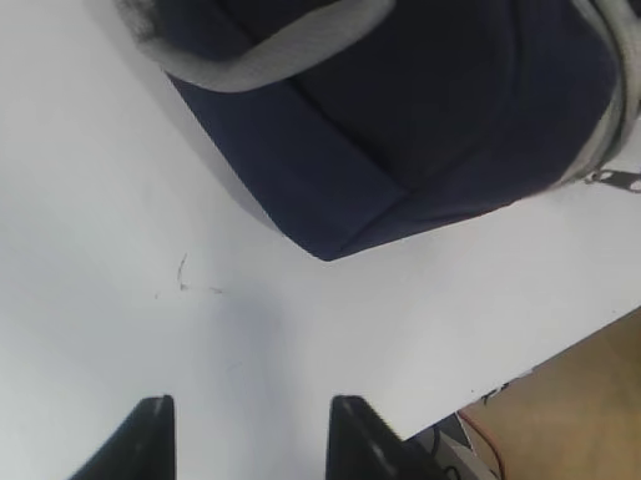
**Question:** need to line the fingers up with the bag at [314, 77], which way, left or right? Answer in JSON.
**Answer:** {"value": "right"}

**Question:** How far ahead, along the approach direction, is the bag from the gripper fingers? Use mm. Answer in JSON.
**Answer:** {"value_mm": 130}

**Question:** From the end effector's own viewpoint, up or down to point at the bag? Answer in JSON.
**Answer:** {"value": "up"}

